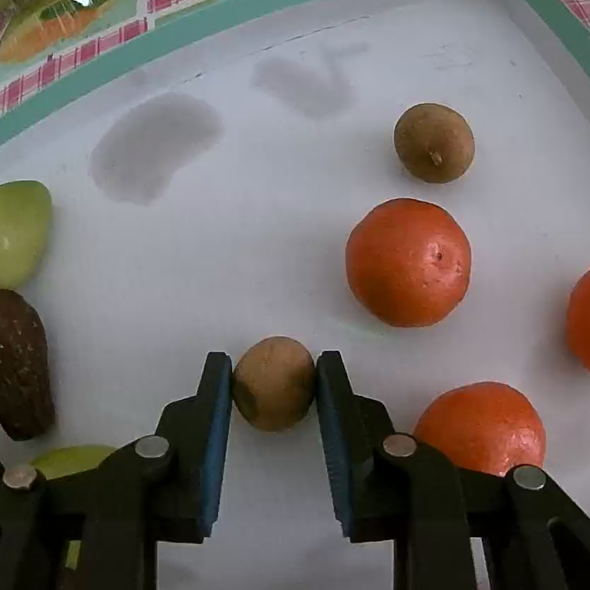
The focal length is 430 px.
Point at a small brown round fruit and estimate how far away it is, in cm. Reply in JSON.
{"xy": [273, 393], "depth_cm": 11.1}
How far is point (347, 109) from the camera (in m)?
0.157
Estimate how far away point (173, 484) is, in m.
0.072
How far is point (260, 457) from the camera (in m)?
0.125
